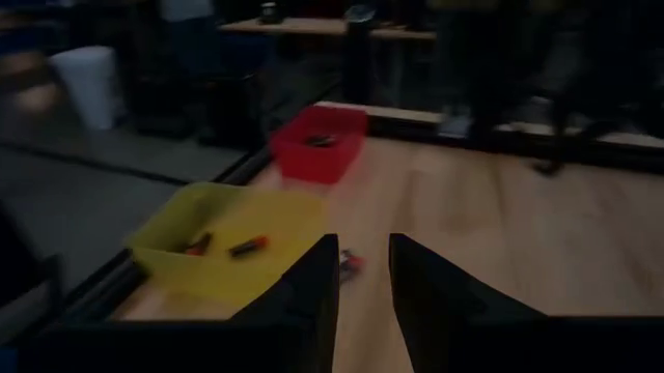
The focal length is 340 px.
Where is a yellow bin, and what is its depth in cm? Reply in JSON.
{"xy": [236, 212], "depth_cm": 43.7}
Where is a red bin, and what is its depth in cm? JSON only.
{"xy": [309, 164], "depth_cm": 54.4}
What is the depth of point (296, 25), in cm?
293.1
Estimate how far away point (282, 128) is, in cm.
59.8
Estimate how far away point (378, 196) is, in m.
0.52
